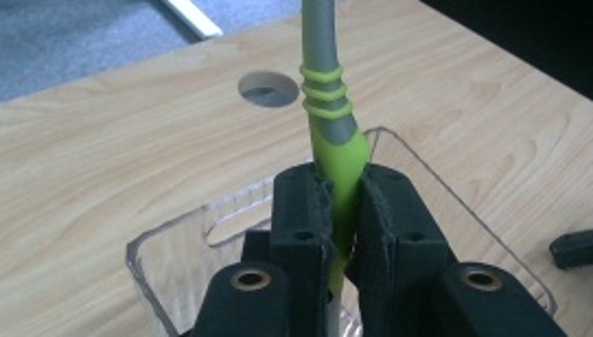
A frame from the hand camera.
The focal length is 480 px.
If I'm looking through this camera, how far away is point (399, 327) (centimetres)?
About 8.0 centimetres.

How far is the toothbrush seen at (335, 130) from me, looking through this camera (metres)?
Its depth is about 0.097 metres.

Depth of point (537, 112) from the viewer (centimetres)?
Approximately 41.9 centimetres.

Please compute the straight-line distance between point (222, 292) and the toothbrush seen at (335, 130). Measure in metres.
Looks like 0.043 metres.

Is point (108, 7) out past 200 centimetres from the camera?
no

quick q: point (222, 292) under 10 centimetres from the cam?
yes

